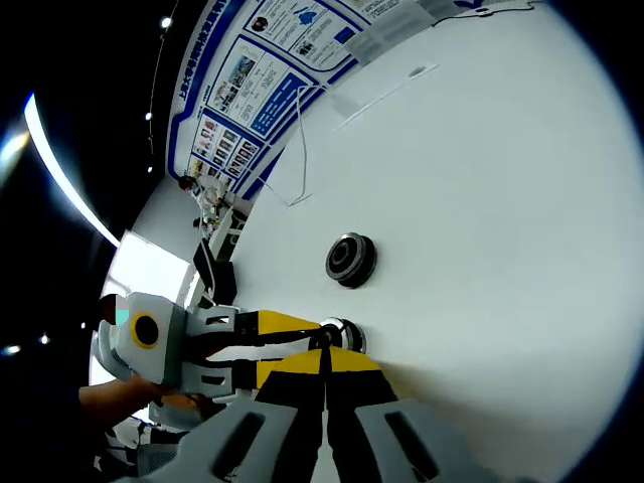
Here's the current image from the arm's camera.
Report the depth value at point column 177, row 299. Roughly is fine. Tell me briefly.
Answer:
The camera is 330 cm from point column 177, row 299.
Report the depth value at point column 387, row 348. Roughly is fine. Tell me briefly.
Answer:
The camera is 12 cm from point column 387, row 348.
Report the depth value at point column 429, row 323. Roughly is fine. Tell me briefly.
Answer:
The camera is 11 cm from point column 429, row 323.
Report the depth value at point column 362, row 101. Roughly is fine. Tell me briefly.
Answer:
The camera is 40 cm from point column 362, row 101.
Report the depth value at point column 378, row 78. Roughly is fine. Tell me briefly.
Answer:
The camera is 41 cm from point column 378, row 78.
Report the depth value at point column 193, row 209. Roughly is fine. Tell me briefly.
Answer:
The camera is 378 cm from point column 193, row 209.
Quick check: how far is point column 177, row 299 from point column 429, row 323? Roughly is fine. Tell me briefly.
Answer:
My estimate is 443 cm.
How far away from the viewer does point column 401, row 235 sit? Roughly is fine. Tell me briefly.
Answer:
Roughly 15 cm.
